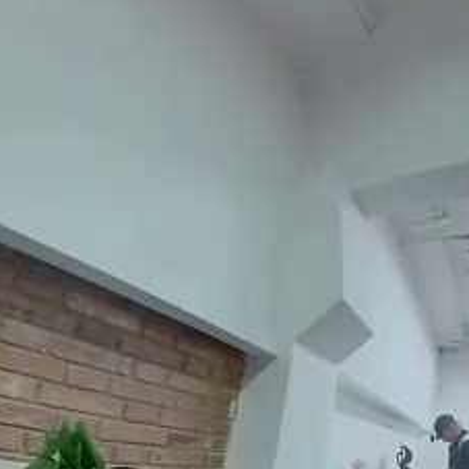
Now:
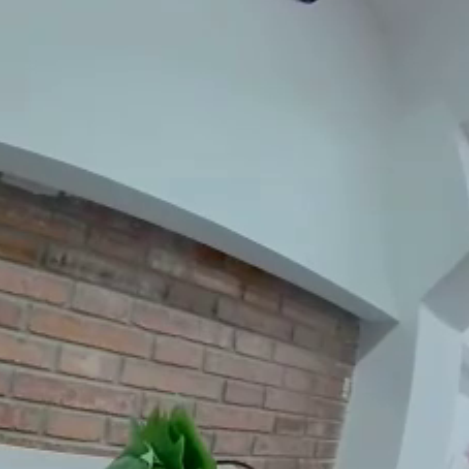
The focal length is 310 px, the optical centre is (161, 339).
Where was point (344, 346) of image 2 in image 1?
[231, 374]
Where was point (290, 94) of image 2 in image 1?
[199, 165]
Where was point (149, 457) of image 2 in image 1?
[57, 458]
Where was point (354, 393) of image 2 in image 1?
[239, 414]
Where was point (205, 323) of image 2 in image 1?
[110, 354]
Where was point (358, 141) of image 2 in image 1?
[255, 205]
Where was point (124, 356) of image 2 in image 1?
[42, 380]
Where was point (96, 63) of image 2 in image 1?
[36, 134]
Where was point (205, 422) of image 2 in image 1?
[107, 436]
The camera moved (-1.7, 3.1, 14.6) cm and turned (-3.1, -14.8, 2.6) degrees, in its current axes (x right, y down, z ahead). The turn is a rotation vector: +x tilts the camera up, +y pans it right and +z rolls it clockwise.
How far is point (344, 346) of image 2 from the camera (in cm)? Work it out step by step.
In image 1: (231, 374)
Lens distortion: too large to triangulate
Estimated depth ≈ 84.1 cm
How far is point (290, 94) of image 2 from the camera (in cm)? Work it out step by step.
In image 1: (199, 165)
Lens distortion: too large to triangulate
Estimated depth ≈ 59.8 cm
